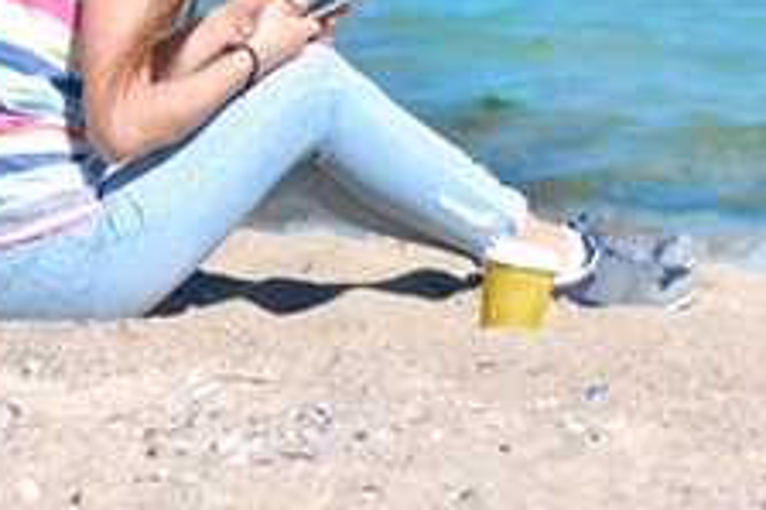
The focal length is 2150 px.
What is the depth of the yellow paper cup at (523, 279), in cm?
462.5
